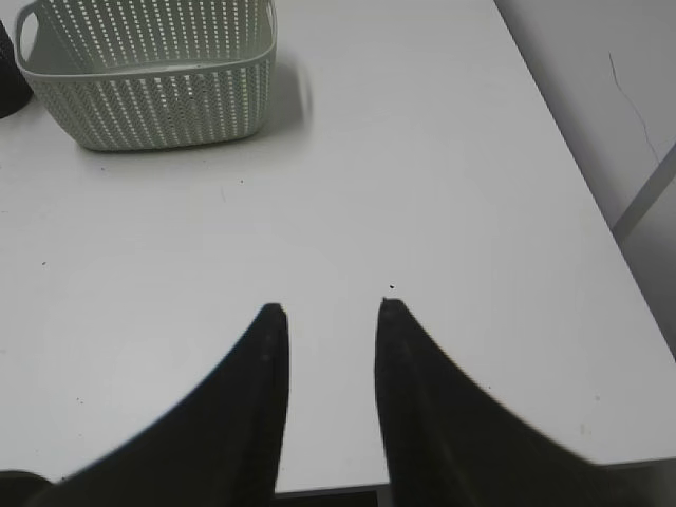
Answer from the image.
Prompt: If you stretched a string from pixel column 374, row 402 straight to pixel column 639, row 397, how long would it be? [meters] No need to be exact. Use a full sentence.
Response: The straight-line distance between pixel column 374, row 402 and pixel column 639, row 397 is 0.18 m.

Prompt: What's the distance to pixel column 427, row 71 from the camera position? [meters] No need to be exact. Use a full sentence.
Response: The range from the camera to pixel column 427, row 71 is 0.55 m.

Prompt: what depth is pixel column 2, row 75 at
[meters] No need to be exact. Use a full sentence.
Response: In camera coordinates, pixel column 2, row 75 has a depth of 0.47 m.

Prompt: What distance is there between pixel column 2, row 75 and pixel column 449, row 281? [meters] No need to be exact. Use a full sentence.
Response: As the crow flies, pixel column 2, row 75 to pixel column 449, row 281 is 0.44 m.

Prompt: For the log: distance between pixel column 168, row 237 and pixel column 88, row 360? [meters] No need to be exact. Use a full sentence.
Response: As the crow flies, pixel column 168, row 237 to pixel column 88, row 360 is 0.11 m.

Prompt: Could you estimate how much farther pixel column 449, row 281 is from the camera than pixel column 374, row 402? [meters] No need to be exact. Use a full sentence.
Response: Along the viewing axis, pixel column 449, row 281 lies beyond pixel column 374, row 402 by 0.06 m.

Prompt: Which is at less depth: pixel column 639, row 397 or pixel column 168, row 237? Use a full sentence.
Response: Between pixel column 639, row 397 and pixel column 168, row 237, the one more in the foreground is pixel column 639, row 397.

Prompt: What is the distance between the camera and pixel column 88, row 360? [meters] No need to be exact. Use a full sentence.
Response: Along the camera's viewing axis, pixel column 88, row 360 is 0.35 m out.

